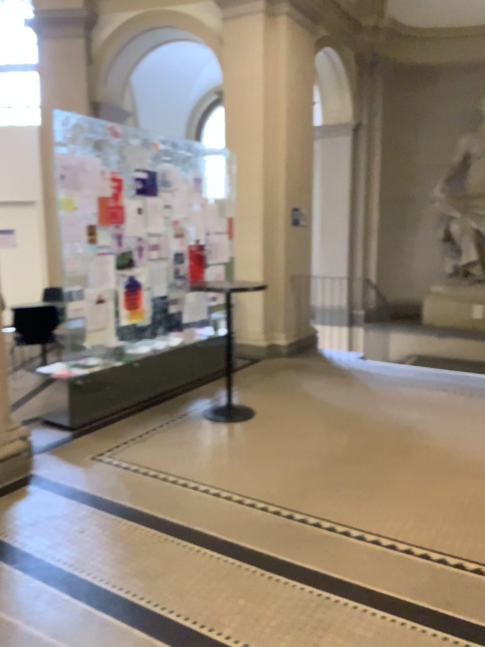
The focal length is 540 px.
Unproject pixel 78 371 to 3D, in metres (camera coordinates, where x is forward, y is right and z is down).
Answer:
(4.30, -1.30, 0.39)

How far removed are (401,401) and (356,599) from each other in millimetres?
2767

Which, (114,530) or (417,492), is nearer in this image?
(114,530)

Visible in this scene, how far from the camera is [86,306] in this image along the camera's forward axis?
424cm

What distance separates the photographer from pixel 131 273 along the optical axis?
4.70 m

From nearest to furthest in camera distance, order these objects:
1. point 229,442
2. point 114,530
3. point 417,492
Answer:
point 114,530, point 417,492, point 229,442

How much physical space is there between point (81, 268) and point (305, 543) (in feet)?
8.64

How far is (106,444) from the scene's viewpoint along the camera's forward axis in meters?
3.95

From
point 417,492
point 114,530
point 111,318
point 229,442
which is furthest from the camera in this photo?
point 111,318

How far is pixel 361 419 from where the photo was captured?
4.45 meters

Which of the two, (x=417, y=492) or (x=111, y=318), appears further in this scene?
(x=111, y=318)

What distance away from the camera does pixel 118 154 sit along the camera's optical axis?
442 centimetres

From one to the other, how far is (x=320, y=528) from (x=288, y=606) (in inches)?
25.2

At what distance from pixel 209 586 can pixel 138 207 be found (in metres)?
3.24

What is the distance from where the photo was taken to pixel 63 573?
246cm

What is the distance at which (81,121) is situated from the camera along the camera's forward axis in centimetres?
409

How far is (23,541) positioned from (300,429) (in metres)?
2.20

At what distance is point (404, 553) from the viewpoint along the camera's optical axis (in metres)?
2.61

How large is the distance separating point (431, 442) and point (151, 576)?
2.34m

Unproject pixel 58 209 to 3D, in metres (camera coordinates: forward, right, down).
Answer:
(4.01, -1.37, -0.82)

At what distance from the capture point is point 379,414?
4555mm

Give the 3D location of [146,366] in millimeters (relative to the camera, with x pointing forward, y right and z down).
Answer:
(4930, -878, 406)
